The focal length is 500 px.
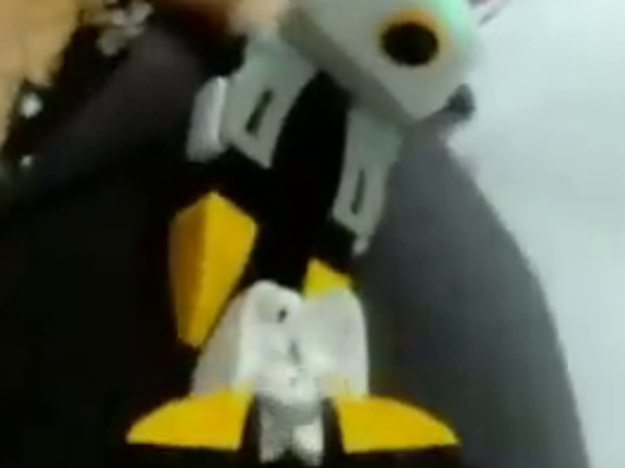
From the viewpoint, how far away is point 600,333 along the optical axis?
0.690 metres

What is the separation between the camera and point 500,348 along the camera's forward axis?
0.436 m

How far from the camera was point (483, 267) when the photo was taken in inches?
20.63

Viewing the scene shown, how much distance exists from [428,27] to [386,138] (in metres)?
0.063

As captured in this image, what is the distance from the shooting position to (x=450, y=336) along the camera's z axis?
34.7 centimetres

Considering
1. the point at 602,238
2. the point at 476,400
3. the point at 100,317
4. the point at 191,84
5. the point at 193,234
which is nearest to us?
the point at 100,317

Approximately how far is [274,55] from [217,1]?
0.300ft

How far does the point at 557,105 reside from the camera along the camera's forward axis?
110.0 cm

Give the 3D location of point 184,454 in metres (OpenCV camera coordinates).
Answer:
(-0.023, 0.041, 0.084)

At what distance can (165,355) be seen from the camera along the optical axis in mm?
150

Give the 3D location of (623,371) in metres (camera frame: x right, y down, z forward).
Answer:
(0.453, 0.217, 0.619)

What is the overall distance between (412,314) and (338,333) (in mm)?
163

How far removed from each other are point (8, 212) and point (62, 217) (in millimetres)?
18

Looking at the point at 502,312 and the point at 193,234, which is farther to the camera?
the point at 502,312

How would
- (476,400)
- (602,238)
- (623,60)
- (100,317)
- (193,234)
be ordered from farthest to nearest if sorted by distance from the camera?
(623,60) → (602,238) → (476,400) → (193,234) → (100,317)

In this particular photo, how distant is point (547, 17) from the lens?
53.36 inches

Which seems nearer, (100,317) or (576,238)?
(100,317)

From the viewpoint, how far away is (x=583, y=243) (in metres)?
0.823

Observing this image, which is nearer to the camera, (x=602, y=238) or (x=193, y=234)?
(x=193, y=234)

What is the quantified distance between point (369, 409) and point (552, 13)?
1626mm

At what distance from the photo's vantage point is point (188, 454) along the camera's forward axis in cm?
8.4

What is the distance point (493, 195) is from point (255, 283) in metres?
1.022

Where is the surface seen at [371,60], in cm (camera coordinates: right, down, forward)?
(2.4, -6.8, 19.1)
